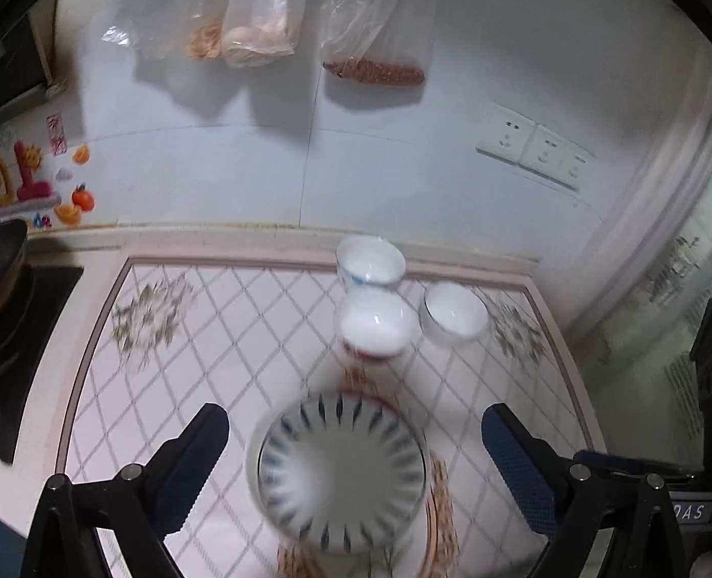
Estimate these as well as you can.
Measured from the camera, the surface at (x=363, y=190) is 0.503 m away.
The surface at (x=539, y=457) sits 0.068 m from the camera.
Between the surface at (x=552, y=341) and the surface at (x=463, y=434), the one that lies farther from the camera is the surface at (x=552, y=341).
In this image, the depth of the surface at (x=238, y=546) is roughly 0.228 m.
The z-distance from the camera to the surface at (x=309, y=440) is 0.313 m.
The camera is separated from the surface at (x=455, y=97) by 0.383 m.
